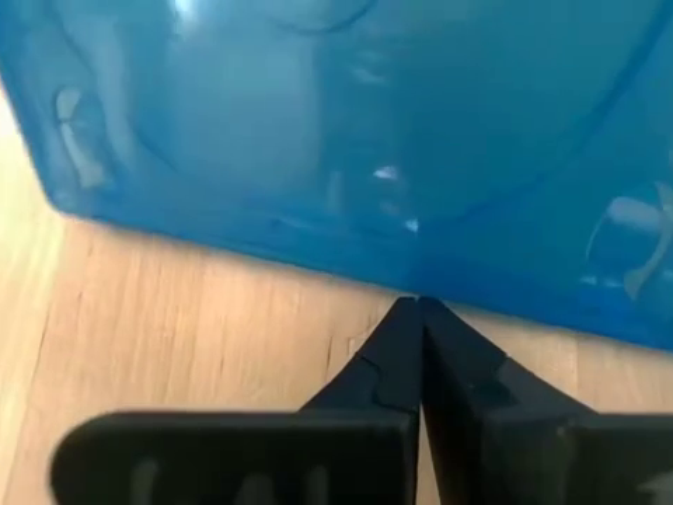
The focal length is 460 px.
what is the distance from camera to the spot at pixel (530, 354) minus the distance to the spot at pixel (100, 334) -2.6 cm
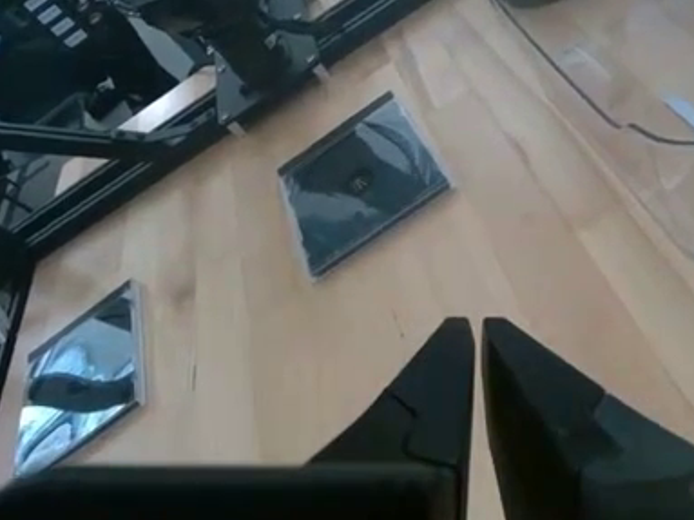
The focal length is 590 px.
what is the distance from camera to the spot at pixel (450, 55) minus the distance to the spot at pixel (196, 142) -14.6 cm
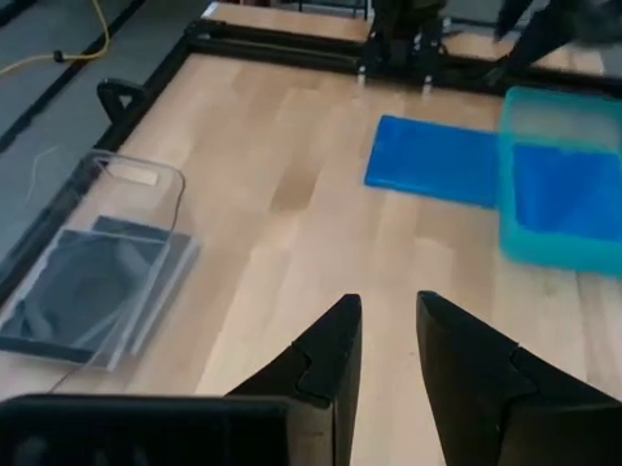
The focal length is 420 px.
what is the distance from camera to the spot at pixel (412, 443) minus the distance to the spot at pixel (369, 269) -11.1 cm
